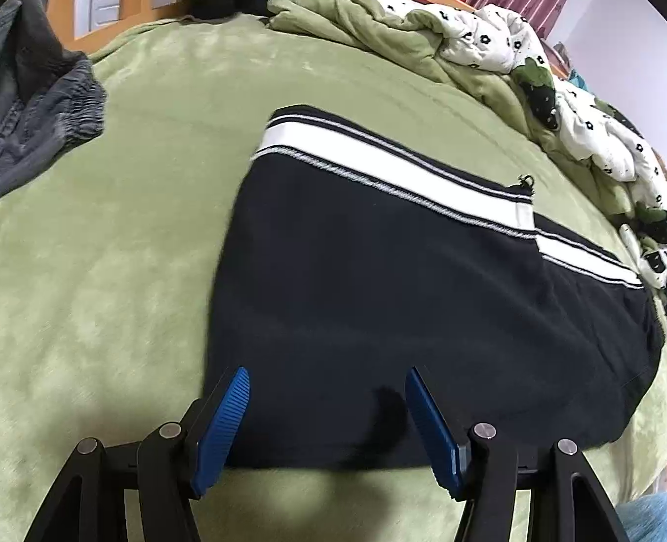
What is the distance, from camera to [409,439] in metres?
0.14

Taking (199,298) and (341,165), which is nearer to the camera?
(199,298)

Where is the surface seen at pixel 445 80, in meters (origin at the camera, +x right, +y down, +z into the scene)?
(0.270, -0.466, 0.596)

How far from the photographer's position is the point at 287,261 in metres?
0.17

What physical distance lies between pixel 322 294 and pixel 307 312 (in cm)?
1.4

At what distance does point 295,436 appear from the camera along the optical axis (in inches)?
4.92

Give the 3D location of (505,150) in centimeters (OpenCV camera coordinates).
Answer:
(32.1, -23.1, 47.4)

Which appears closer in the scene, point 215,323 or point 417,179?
point 215,323

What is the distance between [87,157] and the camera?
0.19 metres

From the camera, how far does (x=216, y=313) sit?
14.6 cm

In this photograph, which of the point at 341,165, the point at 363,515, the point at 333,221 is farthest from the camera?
the point at 341,165

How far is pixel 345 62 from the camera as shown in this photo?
47.5cm

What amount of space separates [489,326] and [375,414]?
0.11 m

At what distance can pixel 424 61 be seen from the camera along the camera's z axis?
564 millimetres

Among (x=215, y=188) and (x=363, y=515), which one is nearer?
(x=363, y=515)

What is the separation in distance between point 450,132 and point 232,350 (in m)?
0.44

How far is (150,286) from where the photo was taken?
0.15m

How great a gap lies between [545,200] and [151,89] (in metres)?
0.60

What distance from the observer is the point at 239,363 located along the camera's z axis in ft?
0.44

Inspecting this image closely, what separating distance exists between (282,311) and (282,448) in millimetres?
69

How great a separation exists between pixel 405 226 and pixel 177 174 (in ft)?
0.57

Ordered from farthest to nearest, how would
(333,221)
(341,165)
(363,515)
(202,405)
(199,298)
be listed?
(341,165) > (333,221) > (199,298) > (363,515) > (202,405)

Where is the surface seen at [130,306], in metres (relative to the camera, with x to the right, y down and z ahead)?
(-0.111, 0.017, 0.138)
